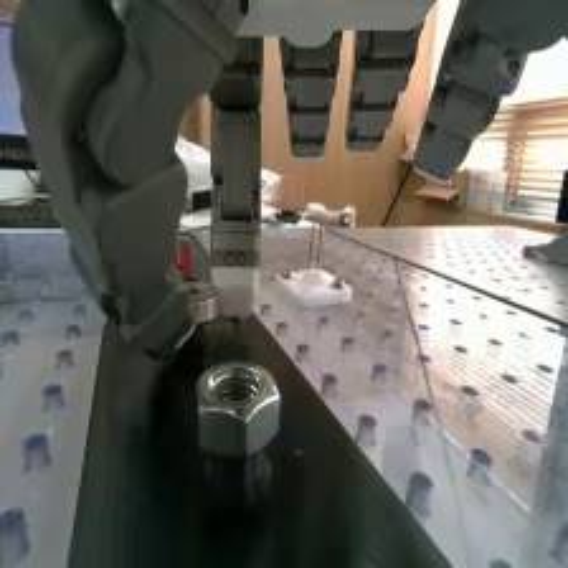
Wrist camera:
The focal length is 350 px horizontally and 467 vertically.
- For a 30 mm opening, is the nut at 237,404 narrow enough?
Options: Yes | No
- Yes
